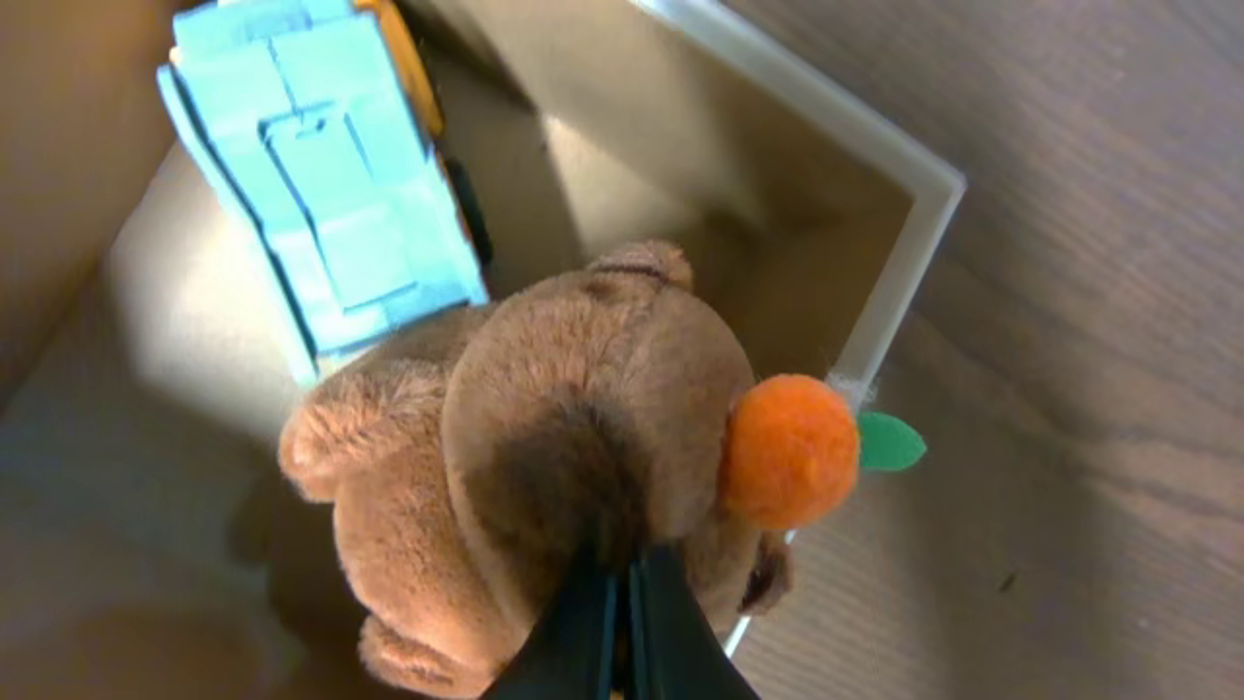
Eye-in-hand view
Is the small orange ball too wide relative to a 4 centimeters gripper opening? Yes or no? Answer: No
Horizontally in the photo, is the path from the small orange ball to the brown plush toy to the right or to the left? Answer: Left
